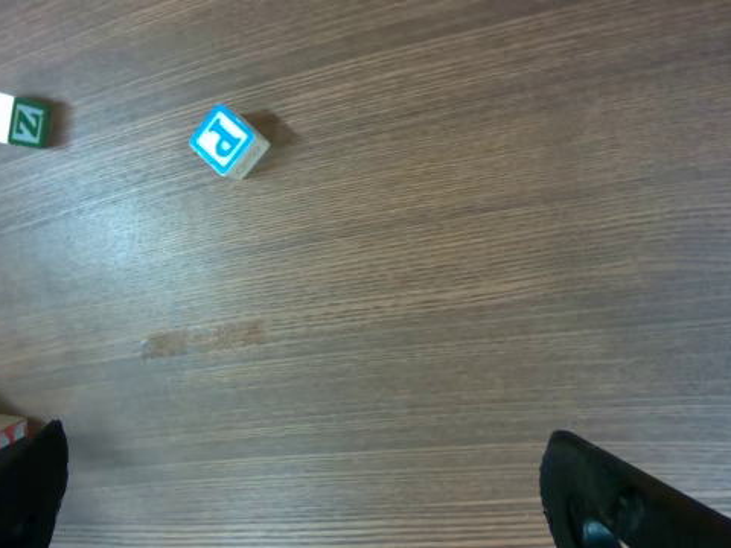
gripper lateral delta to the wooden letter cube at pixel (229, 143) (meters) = 0.04 to the left
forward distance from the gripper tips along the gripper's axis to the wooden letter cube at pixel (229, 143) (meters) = 0.21
